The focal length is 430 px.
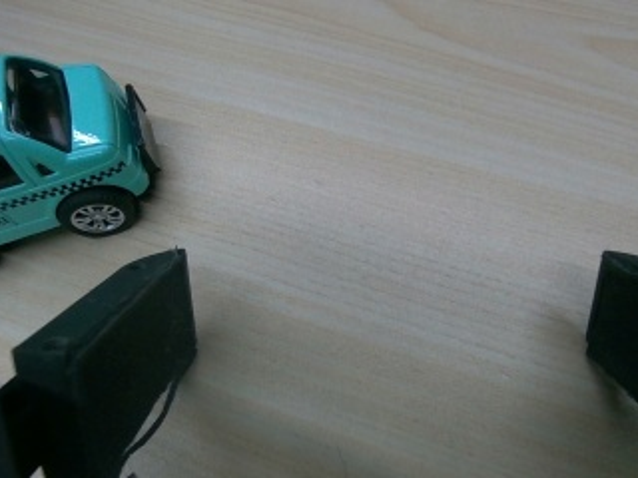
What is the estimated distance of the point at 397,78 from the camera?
0.139 m

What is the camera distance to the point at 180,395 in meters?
0.097

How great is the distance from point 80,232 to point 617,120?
157 millimetres

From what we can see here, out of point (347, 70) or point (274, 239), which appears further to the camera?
point (347, 70)

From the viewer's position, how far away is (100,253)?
0.115 metres

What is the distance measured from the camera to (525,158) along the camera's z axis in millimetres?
122

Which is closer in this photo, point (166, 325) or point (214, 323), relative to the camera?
point (166, 325)

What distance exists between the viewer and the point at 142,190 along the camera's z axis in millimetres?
113

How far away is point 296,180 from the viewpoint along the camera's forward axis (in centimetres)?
12.3

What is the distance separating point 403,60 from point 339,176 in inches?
2.04

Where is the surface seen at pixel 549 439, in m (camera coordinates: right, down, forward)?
(0.049, 0.043, 0.088)

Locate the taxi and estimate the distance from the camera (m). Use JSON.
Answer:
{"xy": [18, 158], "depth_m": 0.095}

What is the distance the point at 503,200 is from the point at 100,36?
14.7 cm

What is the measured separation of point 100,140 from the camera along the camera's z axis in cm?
10.1

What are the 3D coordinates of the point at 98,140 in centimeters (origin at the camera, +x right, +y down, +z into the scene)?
(-5.0, -2.2, 10.1)

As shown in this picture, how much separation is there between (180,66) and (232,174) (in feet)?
0.163

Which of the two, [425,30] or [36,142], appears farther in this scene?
[425,30]

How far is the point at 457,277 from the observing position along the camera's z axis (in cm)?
10.6
